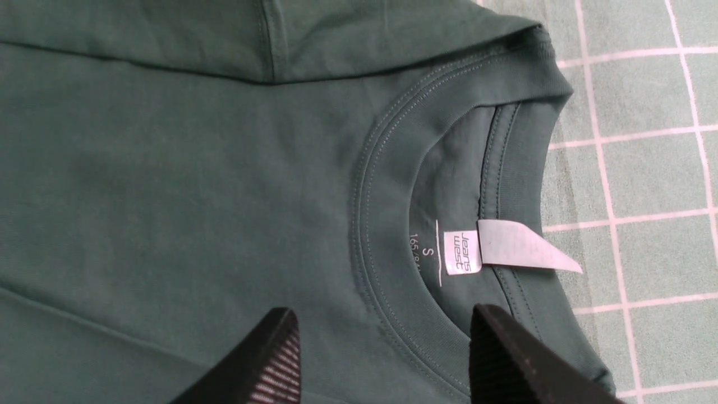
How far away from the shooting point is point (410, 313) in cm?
22.9

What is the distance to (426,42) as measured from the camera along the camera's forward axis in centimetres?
24.0

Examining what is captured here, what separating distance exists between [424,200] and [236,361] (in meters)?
0.156

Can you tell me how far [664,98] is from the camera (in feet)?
0.848

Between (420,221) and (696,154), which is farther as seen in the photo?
(696,154)

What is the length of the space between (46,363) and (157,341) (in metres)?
0.047

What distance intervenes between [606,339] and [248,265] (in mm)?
171

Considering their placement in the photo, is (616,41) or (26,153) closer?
(26,153)

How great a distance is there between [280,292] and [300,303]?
0.011 meters

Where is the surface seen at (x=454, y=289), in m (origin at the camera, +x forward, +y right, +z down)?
(0.228, 0.038, 0.035)

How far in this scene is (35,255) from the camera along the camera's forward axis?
0.735ft

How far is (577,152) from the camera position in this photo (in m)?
0.253

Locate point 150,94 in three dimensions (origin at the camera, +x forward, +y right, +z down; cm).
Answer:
(23.6, -10.1, -5.4)

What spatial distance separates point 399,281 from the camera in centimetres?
23.0

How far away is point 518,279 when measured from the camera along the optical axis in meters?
0.236

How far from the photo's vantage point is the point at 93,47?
23.5 cm

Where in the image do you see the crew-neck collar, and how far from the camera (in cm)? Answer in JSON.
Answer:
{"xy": [390, 168], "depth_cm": 23.9}
